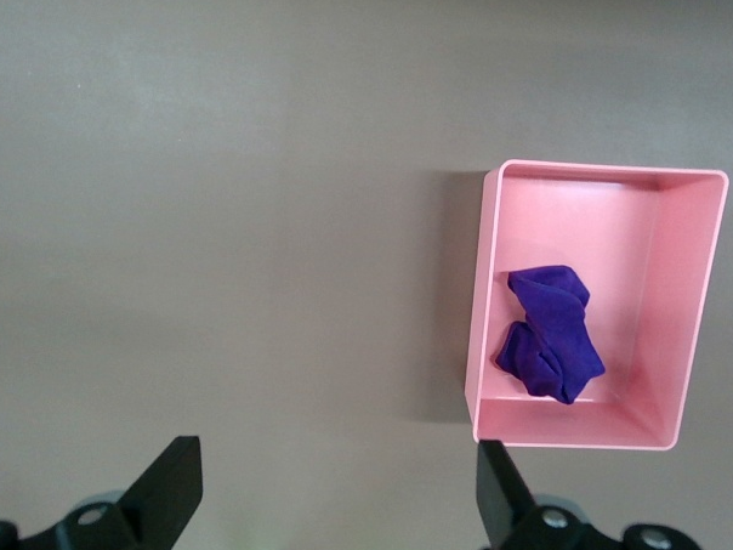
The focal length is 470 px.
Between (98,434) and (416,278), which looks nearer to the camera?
(416,278)

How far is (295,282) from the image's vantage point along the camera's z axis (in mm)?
596

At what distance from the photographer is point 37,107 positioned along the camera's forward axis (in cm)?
55.7

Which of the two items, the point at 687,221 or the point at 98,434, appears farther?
the point at 98,434

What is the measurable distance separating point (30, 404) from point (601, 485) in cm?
79.2

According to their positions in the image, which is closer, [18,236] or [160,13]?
[160,13]

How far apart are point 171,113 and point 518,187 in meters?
0.425

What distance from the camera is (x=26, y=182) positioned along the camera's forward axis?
574 millimetres

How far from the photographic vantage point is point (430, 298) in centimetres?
60.0

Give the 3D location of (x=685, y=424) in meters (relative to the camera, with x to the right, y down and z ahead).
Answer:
(0.439, 0.206, 0.631)

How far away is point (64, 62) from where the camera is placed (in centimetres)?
54.7

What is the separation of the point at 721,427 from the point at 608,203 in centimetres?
35.9

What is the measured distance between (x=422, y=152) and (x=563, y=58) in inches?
7.68

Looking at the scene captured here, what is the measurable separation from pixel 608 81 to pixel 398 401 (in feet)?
1.553

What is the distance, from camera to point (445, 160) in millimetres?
566

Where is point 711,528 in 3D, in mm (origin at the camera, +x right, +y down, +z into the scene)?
(500, 367, 662)

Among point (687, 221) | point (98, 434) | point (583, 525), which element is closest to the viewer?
point (583, 525)

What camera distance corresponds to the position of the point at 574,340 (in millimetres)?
546

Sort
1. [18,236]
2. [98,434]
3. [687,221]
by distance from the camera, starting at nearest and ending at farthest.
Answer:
[687,221]
[18,236]
[98,434]

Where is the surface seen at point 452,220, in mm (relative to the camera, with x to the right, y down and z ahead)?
(106, -68, 580)

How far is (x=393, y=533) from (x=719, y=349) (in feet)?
1.684

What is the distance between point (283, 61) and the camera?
54.5cm

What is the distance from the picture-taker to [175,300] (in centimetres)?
60.2
